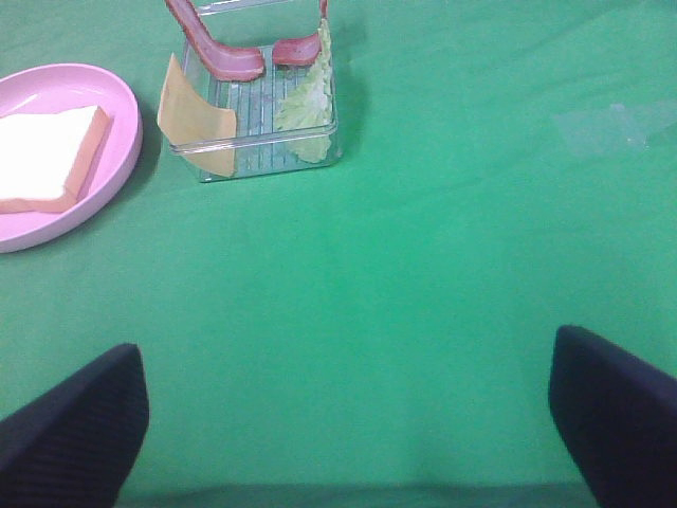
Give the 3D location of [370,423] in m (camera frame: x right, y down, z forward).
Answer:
(0.019, 0.113, 0.319)

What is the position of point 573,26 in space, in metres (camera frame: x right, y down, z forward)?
(0.217, -0.192, 0.492)

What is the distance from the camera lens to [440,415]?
316 mm

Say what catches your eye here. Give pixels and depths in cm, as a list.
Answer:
- plate [117,148]: 47.2 cm
- cheese [197,127]: 44.3 cm

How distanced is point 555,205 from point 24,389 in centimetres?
39.1

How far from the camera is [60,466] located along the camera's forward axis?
86 mm

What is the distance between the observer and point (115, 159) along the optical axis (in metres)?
0.465

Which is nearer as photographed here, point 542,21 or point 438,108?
point 438,108

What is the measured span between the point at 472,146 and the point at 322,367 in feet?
0.705

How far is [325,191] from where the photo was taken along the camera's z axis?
422mm

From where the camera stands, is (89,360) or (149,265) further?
(149,265)

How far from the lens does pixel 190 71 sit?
19.06 inches

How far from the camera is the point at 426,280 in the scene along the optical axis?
366 millimetres

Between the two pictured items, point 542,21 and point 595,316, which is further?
point 542,21

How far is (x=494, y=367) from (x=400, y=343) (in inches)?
2.34

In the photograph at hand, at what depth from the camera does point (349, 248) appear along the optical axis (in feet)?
1.276

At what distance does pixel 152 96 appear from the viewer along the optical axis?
1.690ft

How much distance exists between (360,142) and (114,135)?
22.4 centimetres
